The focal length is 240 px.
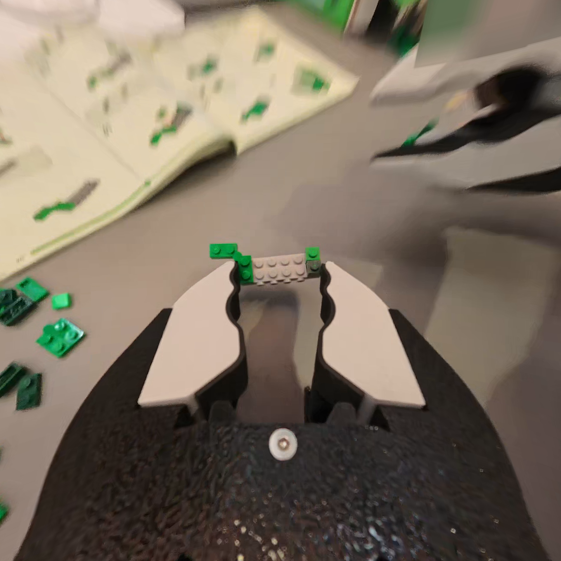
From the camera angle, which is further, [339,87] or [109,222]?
[339,87]

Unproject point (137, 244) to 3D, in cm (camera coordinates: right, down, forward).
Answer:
(-9.8, -2.5, 16.1)

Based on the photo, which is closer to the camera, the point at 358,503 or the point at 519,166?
the point at 358,503

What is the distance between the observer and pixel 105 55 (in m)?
0.193

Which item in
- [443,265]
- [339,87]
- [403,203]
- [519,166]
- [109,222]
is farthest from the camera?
[339,87]

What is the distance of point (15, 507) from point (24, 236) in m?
0.142

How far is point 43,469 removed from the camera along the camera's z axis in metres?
0.111

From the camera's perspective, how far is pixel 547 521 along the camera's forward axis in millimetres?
141

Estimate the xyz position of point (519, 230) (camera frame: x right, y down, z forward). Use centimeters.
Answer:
(24.5, -5.1, 24.1)

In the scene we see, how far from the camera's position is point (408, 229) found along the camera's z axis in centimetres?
21.4

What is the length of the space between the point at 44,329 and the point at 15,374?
23mm

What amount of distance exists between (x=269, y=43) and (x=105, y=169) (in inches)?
10.53

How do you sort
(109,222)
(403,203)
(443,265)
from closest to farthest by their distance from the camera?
(109,222), (443,265), (403,203)

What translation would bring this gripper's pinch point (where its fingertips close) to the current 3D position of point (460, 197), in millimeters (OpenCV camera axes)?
(187, -77, 101)

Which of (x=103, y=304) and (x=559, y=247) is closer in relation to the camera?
(x=103, y=304)

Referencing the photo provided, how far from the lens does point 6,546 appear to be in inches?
3.92

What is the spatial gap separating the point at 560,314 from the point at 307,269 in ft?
0.799

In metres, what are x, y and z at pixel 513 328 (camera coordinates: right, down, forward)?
(0.190, 0.039, 0.192)

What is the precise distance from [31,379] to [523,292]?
1.169ft

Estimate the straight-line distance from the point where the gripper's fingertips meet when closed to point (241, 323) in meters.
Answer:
0.046

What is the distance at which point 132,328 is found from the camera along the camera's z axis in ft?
0.461

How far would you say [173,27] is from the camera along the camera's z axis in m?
0.266

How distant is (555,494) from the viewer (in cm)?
14.8

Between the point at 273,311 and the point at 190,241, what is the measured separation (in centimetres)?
7.8

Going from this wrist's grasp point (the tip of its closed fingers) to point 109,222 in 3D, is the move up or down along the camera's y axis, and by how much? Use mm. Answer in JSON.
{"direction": "up", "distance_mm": 31}

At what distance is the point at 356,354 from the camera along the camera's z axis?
7.4 centimetres

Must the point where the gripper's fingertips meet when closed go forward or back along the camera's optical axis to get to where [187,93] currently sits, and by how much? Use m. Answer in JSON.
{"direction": "forward", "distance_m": 0.081}
